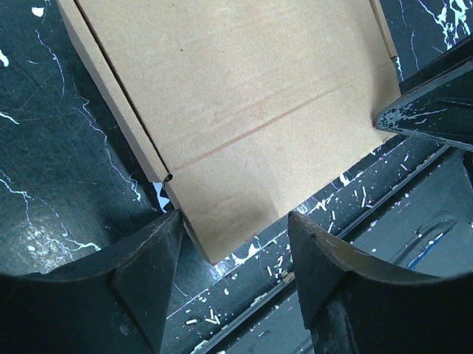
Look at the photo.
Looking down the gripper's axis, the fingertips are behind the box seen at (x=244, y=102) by 0.05 meters.
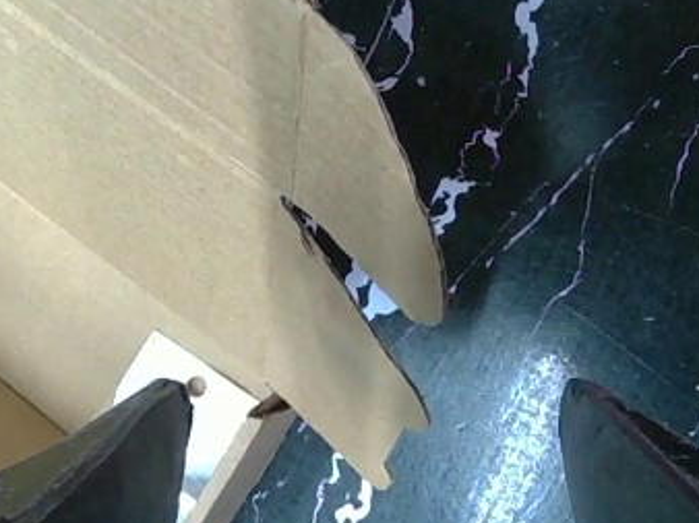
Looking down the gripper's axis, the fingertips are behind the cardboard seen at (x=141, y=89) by 0.05 meters.
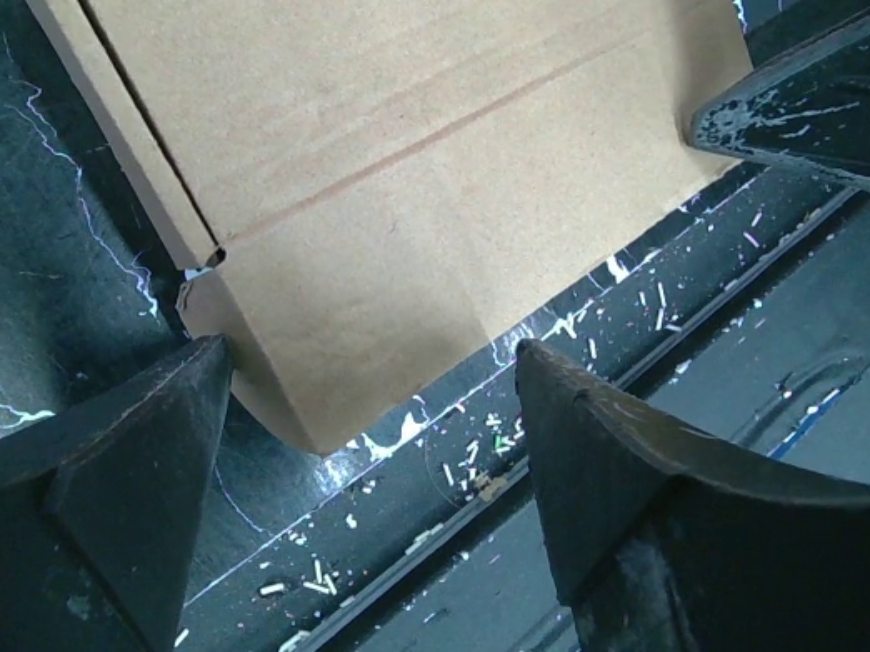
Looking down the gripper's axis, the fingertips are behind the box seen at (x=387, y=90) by 0.05 meters.
